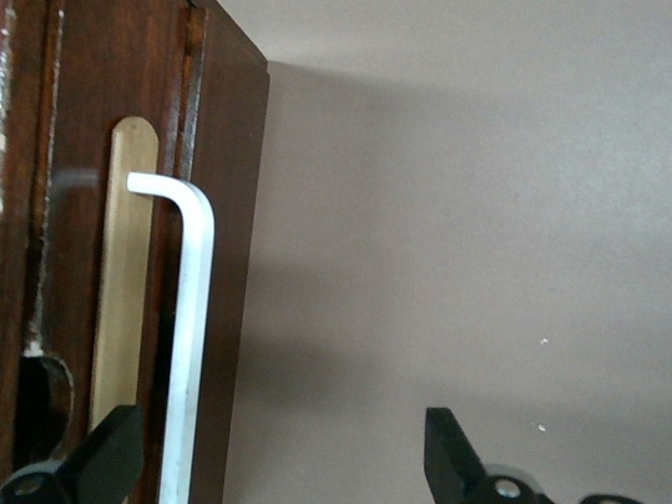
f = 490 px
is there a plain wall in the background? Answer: yes, there's a plain pale wall behind everything.
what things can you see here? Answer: a dark brown wooden cabinet with a pale wood strip and a white bent handle, a pale wall, and black gripper fingers at the bottom.
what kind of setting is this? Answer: indoors, up against a wall
vertical gripper-frame offset to the pale wood strip seen at x=124, y=306? [m] Answer: up 0.039
Left or right of the claw is the pale wood strip seen at x=124, y=306? Answer: left
